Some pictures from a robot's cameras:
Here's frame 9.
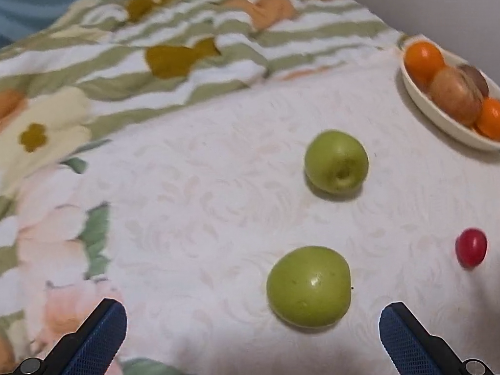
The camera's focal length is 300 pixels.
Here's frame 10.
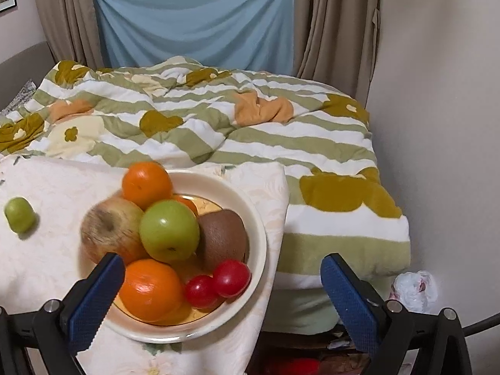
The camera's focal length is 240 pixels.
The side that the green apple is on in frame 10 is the left.
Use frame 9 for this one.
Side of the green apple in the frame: right.
